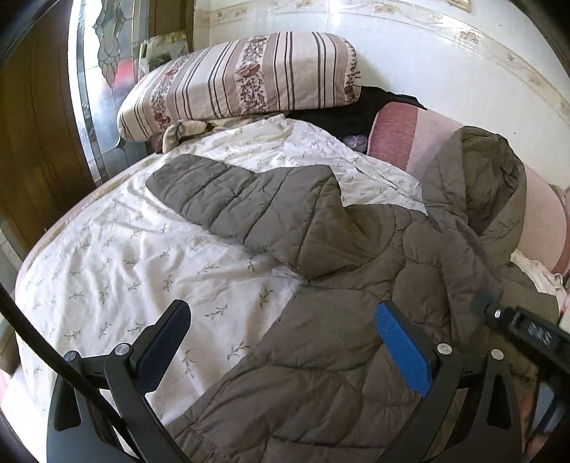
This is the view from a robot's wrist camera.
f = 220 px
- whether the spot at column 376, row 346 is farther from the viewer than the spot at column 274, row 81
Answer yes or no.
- No.
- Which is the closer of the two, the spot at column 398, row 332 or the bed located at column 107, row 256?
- That's the spot at column 398, row 332.
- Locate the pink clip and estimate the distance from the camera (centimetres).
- No pink clip in view, so I can't say.
